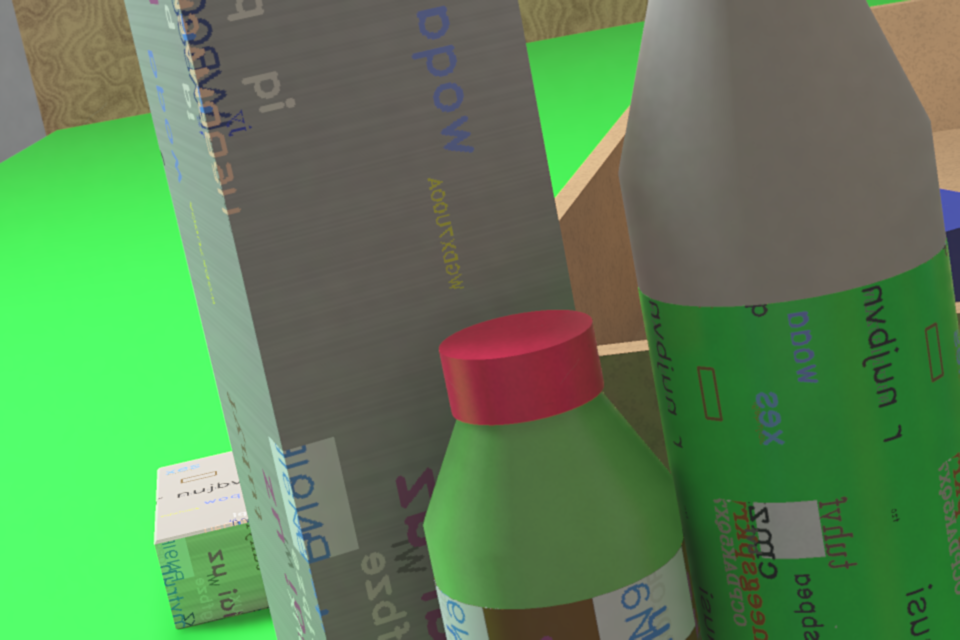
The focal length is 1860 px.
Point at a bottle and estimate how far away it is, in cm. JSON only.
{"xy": [550, 496], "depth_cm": 34.4}
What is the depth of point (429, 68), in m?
0.372
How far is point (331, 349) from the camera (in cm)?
37.5
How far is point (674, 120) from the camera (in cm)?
33.9
